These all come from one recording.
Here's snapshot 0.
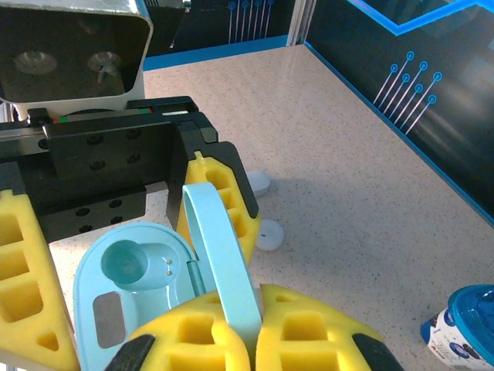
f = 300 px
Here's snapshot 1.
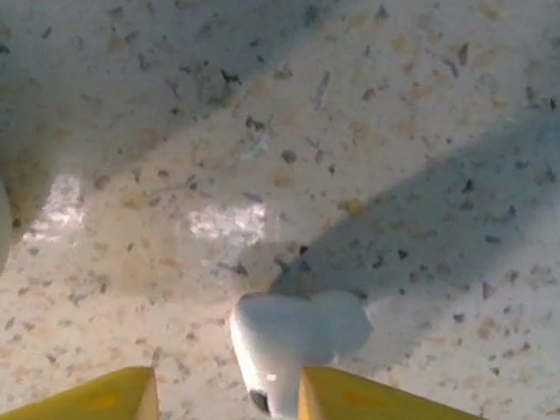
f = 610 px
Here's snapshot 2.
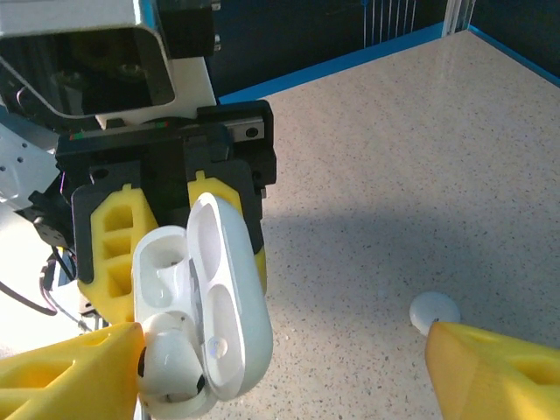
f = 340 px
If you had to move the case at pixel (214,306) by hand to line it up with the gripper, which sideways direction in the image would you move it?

right

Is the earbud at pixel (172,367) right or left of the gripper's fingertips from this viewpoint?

left

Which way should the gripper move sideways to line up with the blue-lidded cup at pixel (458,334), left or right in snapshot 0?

right

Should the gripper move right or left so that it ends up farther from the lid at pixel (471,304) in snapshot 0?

left

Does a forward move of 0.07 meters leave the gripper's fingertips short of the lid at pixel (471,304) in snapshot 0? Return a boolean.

True

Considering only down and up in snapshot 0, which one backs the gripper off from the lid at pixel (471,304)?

up

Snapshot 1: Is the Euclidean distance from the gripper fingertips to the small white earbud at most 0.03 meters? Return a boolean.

True

